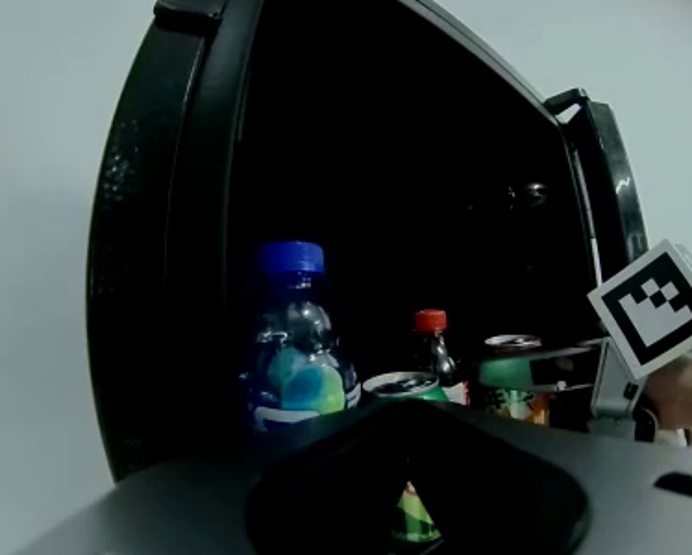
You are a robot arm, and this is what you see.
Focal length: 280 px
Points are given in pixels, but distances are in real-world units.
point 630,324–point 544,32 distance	1.006 m
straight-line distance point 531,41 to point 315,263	0.976 m
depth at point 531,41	0.551 m
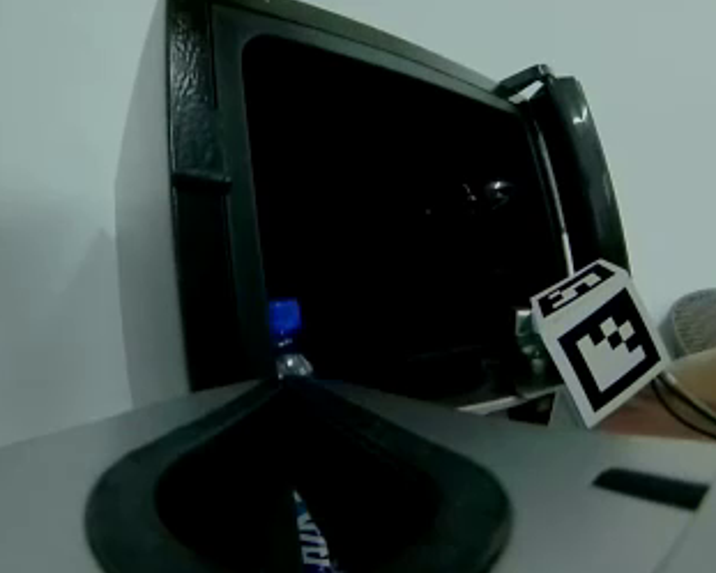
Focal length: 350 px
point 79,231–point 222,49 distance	0.377 m
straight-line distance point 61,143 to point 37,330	0.234 m
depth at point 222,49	0.119 m
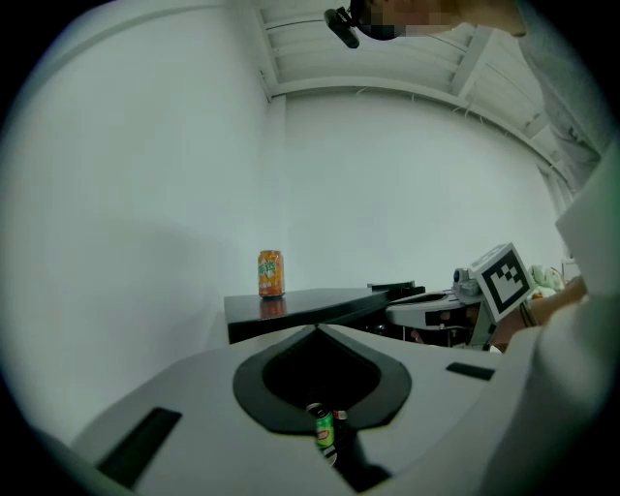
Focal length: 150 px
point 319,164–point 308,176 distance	0.120 m
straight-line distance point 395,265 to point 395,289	0.490 m
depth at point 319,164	0.869 m
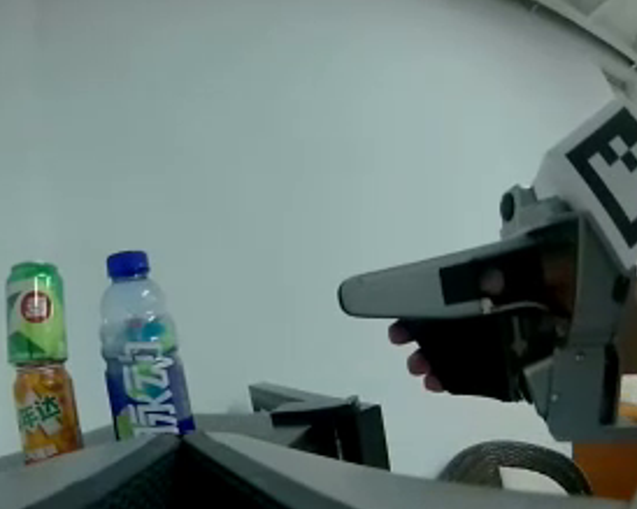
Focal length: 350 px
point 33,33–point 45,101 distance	0.250 m
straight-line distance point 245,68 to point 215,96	0.162 m
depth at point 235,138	0.928 m
